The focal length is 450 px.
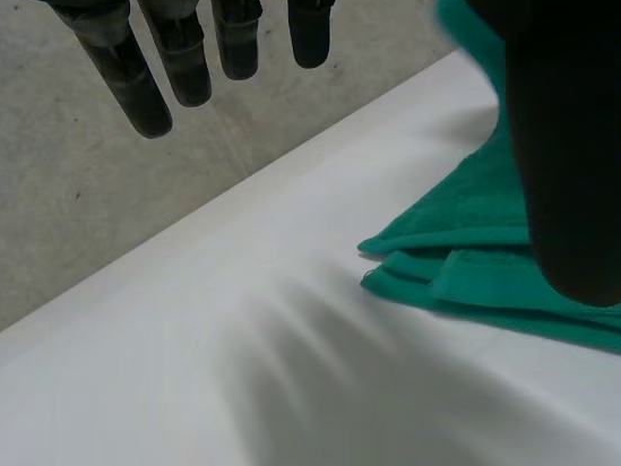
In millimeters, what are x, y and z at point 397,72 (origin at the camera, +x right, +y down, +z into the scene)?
(148, -272, 750)

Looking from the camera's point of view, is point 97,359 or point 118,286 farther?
point 118,286

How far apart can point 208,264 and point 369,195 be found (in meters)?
0.183

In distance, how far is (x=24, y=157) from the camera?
0.567 m

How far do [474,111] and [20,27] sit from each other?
549 mm

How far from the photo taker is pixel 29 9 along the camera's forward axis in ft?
1.770

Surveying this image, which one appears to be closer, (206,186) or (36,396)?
(36,396)

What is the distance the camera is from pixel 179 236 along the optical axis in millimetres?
593

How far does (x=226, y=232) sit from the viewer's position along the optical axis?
1.732 feet

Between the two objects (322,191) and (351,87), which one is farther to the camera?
(351,87)

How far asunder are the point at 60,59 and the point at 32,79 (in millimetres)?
42

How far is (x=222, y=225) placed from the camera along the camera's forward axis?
55.5 cm

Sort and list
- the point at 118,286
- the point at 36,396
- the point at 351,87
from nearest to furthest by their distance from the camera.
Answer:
the point at 36,396 → the point at 118,286 → the point at 351,87

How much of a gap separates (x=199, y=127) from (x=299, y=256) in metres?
0.333

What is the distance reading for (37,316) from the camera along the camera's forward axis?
0.575m

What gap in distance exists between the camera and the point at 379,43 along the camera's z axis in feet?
2.383

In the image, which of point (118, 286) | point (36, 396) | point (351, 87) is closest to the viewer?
point (36, 396)

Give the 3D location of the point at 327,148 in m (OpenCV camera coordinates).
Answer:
(0.024, -0.119, 0.629)

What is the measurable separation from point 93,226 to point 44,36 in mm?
242

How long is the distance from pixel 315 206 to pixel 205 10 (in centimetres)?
34.2

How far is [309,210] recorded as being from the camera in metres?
0.475

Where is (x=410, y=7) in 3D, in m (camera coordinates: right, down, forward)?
(0.167, -0.378, 0.734)

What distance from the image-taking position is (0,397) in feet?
1.359
